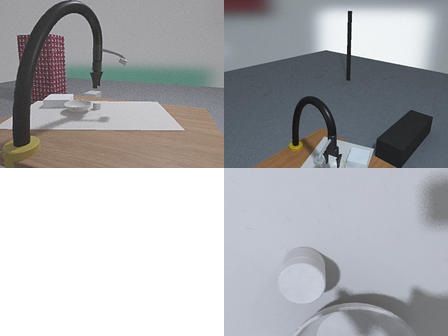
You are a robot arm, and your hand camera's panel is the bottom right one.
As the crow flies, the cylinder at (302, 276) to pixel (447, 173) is 5.4 in.
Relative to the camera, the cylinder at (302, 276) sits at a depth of 8.4 in.
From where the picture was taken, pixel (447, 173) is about 8.6 in away.
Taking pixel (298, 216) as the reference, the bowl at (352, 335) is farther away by 2.1 in.
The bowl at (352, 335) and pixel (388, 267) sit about 3.2 in from each other.
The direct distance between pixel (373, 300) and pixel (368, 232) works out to 2.8 in.
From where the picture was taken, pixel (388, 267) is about 9.9 in away.
